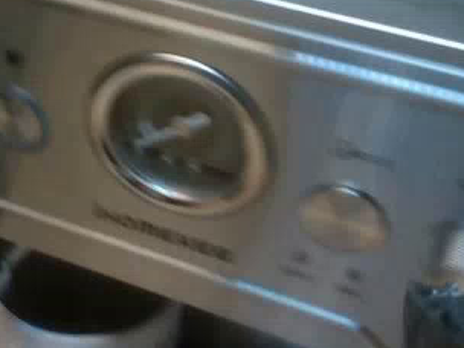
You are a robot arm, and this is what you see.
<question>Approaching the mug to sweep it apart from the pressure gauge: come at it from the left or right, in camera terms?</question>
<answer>right</answer>
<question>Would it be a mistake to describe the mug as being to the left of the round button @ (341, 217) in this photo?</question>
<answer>no</answer>
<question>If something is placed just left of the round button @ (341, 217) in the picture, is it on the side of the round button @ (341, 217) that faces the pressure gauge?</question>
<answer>yes</answer>
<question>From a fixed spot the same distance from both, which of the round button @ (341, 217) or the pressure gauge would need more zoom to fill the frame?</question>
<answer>the round button</answer>
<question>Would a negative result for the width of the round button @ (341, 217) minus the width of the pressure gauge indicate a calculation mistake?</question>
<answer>no</answer>
